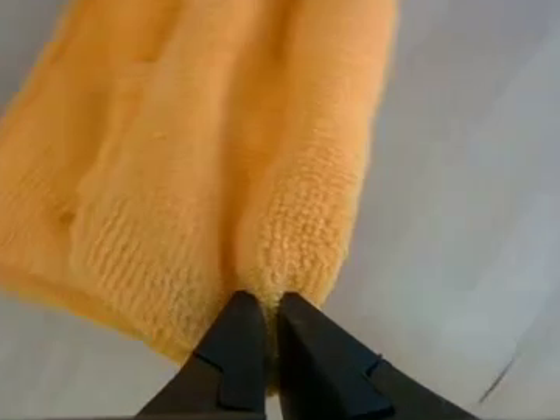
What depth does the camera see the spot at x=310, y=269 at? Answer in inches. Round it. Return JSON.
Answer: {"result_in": 4}
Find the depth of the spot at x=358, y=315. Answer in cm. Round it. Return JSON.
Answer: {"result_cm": 21}
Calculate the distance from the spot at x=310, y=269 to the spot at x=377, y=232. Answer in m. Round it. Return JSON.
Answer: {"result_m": 0.11}
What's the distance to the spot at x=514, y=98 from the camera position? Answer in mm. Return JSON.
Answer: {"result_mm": 233}
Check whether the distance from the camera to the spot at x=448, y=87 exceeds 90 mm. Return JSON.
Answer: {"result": true}
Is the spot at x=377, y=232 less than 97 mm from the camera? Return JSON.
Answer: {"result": false}
